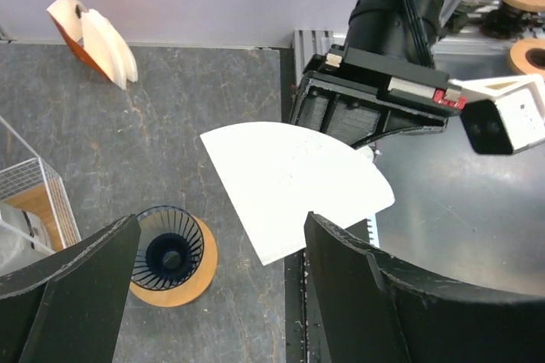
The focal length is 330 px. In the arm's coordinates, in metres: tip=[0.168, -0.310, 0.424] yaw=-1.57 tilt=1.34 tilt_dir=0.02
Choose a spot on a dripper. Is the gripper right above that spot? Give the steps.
Dripper: at (167, 250)
Going straight down, the gripper lands at: (236, 309)
Error right in the picture ~ -0.088 m
Error up in the picture ~ 0.063 m
Picture right, in the arm's axes = (cos(yaw), sin(yaw)) = (cos(-1.57), sin(-1.57)) = (0.001, -1.000)
Picture up, in the arm's axes = (-sin(yaw), cos(yaw)) = (1.000, 0.001)
Move = error right * picture right + error up * picture up = -0.088 * (0.001, -1.000) + 0.063 * (1.000, 0.001) = (0.063, 0.088) m
Target = tip + move = (0.168, -0.310) + (0.063, 0.088) = (0.231, -0.222) m
Length of the move = sqrt(0.063**2 + 0.088**2) = 0.108 m
Lined up (within 0.02 m)? 0.108 >= 0.02, so no
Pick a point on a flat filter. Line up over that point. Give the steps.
Flat filter: at (293, 182)
Going straight down, the gripper lands at: (236, 309)
Error right in the picture ~ 0.048 m
Error up in the picture ~ 0.058 m
Picture right, in the arm's axes = (cos(yaw), sin(yaw)) = (cos(-1.57), sin(-1.57)) = (0.001, -1.000)
Picture up, in the arm's axes = (-sin(yaw), cos(yaw)) = (1.000, 0.001)
Move = error right * picture right + error up * picture up = 0.048 * (0.001, -1.000) + 0.058 * (1.000, 0.001) = (0.058, -0.048) m
Target = tip + move = (0.168, -0.310) + (0.058, -0.048) = (0.226, -0.358) m
Length of the move = sqrt(0.058**2 + (-0.048)**2) = 0.075 m
Lined up to begin with (within 0.02 m)? 0.075 >= 0.02, so no
